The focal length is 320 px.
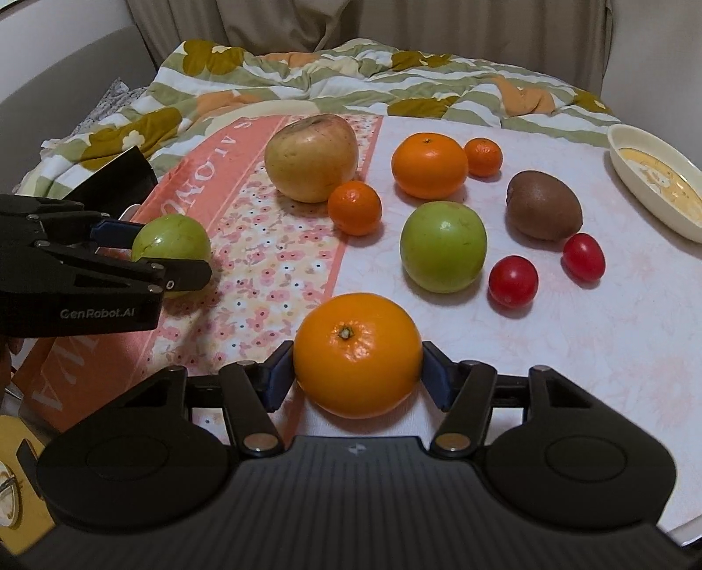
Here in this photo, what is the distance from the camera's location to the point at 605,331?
0.164 metres

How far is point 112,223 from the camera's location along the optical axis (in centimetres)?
16.7

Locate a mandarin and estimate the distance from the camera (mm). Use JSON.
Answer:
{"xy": [429, 165], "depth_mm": 220}

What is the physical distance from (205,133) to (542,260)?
2.485 feet

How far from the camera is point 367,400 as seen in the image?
0.364 feet

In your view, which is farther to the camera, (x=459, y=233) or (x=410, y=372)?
(x=459, y=233)

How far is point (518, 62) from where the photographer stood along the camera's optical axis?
110.6 cm

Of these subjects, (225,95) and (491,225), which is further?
(225,95)

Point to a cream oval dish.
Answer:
(632, 140)

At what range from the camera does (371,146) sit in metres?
0.303

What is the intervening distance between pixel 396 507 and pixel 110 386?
0.673 ft

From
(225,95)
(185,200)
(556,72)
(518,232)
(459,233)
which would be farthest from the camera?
(556,72)

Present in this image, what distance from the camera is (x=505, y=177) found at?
264 mm

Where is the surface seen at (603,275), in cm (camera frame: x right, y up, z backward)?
(18.3, -0.4, -19.1)

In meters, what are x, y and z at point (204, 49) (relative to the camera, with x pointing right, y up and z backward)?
(-0.515, 0.755, -0.852)

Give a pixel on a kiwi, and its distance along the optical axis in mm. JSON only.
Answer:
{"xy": [544, 205], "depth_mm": 193}

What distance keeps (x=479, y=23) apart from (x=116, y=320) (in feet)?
4.950

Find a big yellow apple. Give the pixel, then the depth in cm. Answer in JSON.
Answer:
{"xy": [312, 158], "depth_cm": 21.4}

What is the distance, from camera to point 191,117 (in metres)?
0.775

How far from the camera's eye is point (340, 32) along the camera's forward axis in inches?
44.22

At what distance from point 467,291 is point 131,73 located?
1.646m
